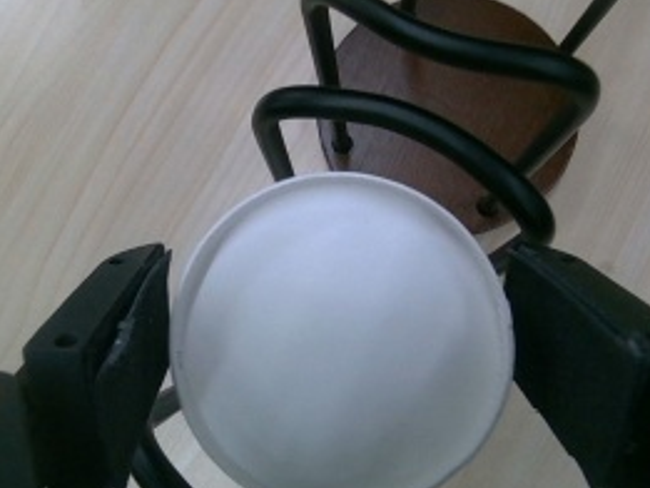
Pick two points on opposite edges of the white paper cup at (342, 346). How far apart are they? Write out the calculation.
Actual size ≈ 5.2 cm
Edges: (173, 346), (511, 346)
Size in pixels = 511 - 173 = 338 px
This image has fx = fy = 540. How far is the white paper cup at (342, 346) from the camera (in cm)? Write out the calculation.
Distance = focal length · actual size / size in pixels = 540 · 5.2 / 338 = 8.3 cm
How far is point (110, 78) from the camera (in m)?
0.26
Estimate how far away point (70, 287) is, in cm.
24.3
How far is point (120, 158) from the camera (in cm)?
25.1
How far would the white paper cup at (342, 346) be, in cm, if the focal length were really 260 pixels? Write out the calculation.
Distance = focal length · actual size / size in pixels = 260 · 5.2 / 338 = 4.0 cm
